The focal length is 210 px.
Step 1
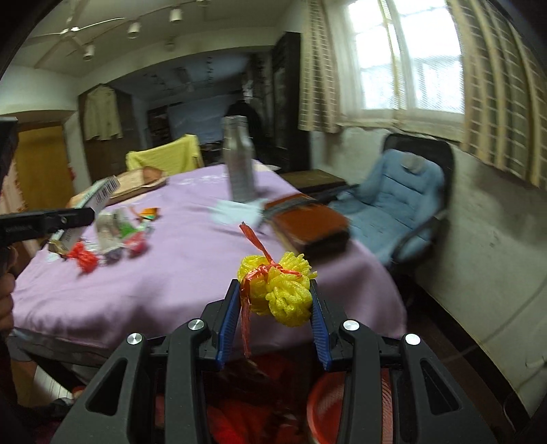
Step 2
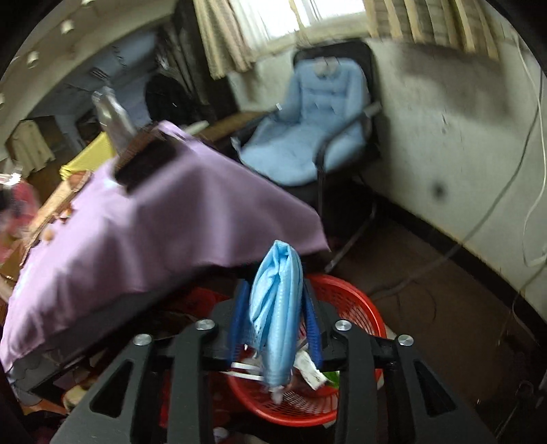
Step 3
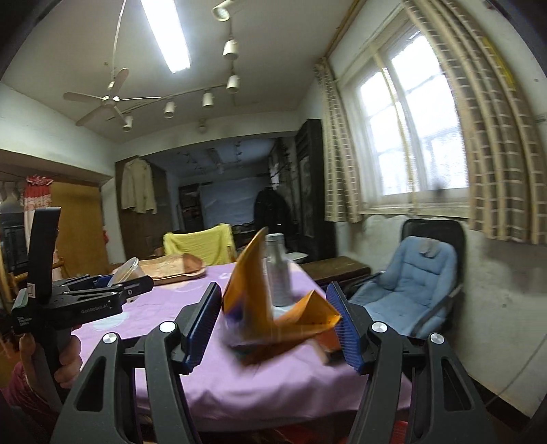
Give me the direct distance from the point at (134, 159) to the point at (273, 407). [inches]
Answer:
about 118.8 in
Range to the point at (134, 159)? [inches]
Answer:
about 88.3 in
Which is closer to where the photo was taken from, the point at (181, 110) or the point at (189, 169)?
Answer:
the point at (181, 110)
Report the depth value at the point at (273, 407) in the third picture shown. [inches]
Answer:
about 9.8 in
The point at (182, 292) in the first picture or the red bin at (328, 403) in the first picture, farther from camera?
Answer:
the red bin at (328, 403) in the first picture
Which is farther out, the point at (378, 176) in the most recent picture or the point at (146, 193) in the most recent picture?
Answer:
the point at (146, 193) in the most recent picture
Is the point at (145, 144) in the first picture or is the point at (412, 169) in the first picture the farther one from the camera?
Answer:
the point at (145, 144) in the first picture
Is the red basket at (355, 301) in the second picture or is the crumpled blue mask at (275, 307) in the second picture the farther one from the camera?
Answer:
the red basket
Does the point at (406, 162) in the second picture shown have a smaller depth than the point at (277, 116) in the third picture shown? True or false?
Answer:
true
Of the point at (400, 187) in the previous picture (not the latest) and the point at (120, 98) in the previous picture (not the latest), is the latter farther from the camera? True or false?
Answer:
true
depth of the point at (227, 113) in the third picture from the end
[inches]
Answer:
about 94.1 in
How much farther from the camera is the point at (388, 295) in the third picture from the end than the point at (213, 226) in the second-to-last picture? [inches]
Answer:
2.0 in
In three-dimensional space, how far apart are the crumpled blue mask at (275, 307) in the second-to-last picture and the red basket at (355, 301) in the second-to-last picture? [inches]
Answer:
about 7.7 in
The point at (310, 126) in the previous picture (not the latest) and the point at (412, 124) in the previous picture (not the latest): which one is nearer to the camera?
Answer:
the point at (412, 124) in the previous picture (not the latest)
